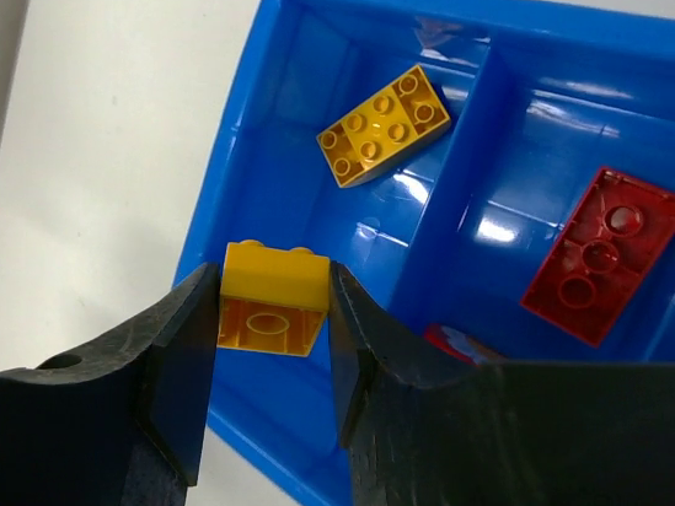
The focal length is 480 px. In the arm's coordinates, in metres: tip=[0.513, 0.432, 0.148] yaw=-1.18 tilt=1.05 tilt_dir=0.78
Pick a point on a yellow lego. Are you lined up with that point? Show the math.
Yellow lego: at (402, 118)
Where the gripper would land if lowered vertically: (273, 275)
Gap right in the image ≈ 0.007 m
Gap up in the image ≈ 0.070 m
Image right, in the arm's axes = (cos(yaw), sin(yaw)) = (cos(-1.18), sin(-1.18)) = (0.381, -0.925)
Image up, in the arm's axes = (-sin(yaw), cos(yaw)) = (0.925, 0.381)
Move = gap right × image right + gap up × image up = 0.007 × (0.381, -0.925) + 0.070 × (0.925, 0.381) = (0.067, 0.020) m
New position = tip + move = (0.513, 0.432) + (0.067, 0.020) = (0.580, 0.452) m
Distance to move = √(0.067² + 0.020²) = 0.070 m
Lined up (within 0.02 m)? 0.070 ≥ 0.02, so no
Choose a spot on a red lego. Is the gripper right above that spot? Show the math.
Red lego: at (619, 230)
Where the gripper would land if lowered vertically: (273, 275)
Gap right in the image ≈ 0.091 m
Gap up in the image ≈ 0.016 m
Image right, in the arm's axes = (cos(yaw), sin(yaw)) = (cos(-1.18), sin(-1.18)) = (0.381, -0.925)
Image up, in the arm's axes = (-sin(yaw), cos(yaw)) = (0.925, 0.381)
Move = gap right × image right + gap up × image up = 0.091 × (0.381, -0.925) + 0.016 × (0.925, 0.381) = (0.049, -0.078) m
New position = tip + move = (0.513, 0.432) + (0.049, -0.078) = (0.562, 0.354) m
Distance to move = √(0.049² + (-0.078)²) = 0.092 m
Lined up (within 0.02 m)? 0.092 ≥ 0.02, so no
